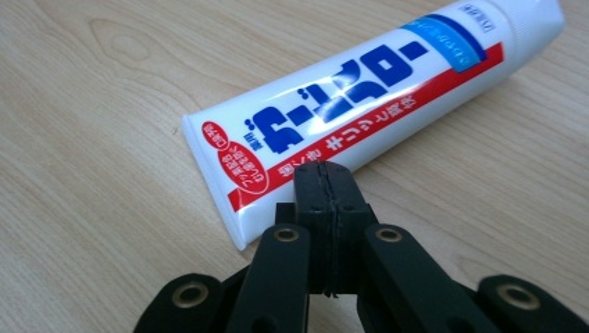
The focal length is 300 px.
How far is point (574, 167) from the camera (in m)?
0.130
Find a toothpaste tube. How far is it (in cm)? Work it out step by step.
Pixel: (361, 104)
Opposite edges: (208, 185), (563, 24)
Size in pixels = √((563 - 208)² + (185 - 24)²) = 390 px
Real size ≈ 15.5 cm
Distance = focal length · real size / size in pixels = 300 · 15.5 / 390 = 11.9 cm
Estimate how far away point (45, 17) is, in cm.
16.6
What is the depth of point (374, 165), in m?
0.131
